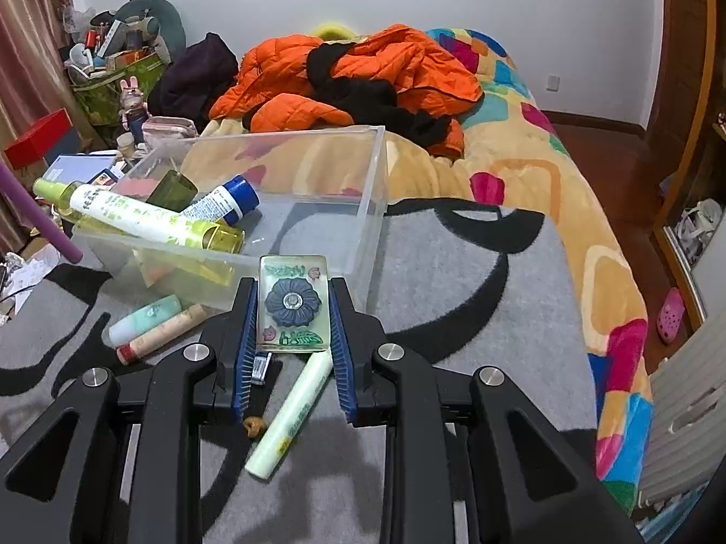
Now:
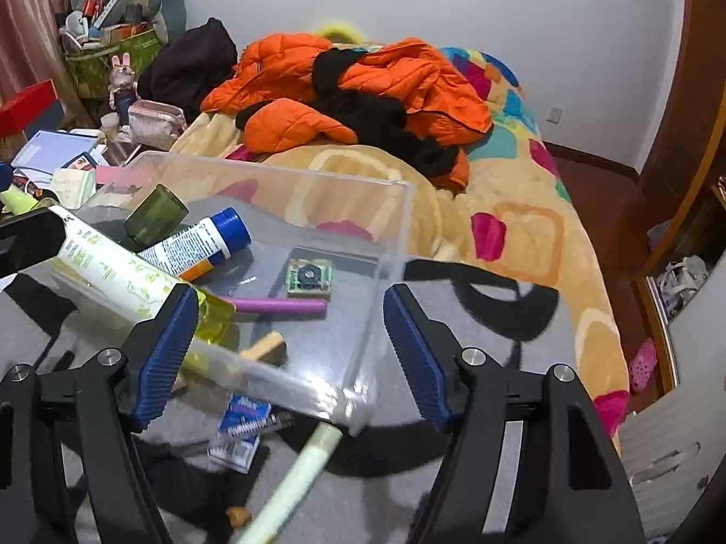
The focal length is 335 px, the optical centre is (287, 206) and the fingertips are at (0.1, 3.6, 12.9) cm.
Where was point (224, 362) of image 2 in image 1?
[238, 263]
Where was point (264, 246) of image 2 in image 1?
[270, 205]
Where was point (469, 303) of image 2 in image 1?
[452, 224]
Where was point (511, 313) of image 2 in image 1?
[494, 230]
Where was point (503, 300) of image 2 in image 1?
[485, 221]
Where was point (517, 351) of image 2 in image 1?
[504, 261]
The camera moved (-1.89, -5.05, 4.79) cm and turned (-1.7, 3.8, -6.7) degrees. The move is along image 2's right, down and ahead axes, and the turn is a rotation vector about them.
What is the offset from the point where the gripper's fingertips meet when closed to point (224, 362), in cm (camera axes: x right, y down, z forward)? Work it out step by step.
In image 1: (238, 263)
Lens distortion: too large to triangulate
Depth by eye ≈ 14.7 cm
Right of the camera ≈ -3.0 cm
Down from the camera ≈ 7.5 cm
From the fingertips = (right, down, depth) - fingertips = (-3.0, 7.5, 14.7) - (0.1, 3.6, 12.9) = (-3.1, 3.9, 1.8) cm
Would closing now pinch that exact spot? no
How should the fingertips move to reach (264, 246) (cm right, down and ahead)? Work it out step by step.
In image 1: (270, 205)
Lens distortion: small
Without the rotation = (270, 205) rotated by (1.7, -3.8, 6.7) degrees = (248, 192)
Shift in y = 192 - 246 = -54 px
Pixels from centre = 192 - 206 = -14 px
Depth = (focal length · move down - pixels from centre · move ahead) / shift = (335 · (-5.05) - (-14) · 4.79) / (-54) = (-1691.75 - (-67.06)) / (-54) = -1624.69 / (-54) = 30.1 cm
Right of the camera = (x - centre x) · depth / focal length = (264 - 287) · 30.1 / 335 = -2.1 cm
Down from the camera = (y - centre y) · depth / focal length = (246 - 206) · 30.1 / 335 = 3.6 cm
From the fingertips = (right, down, depth) - fingertips = (-2.1, 3.6, 30.1) - (0.1, 3.6, 12.9) = (-2.2, 0.0, 17.2) cm
Would closing now pinch that exact spot? no
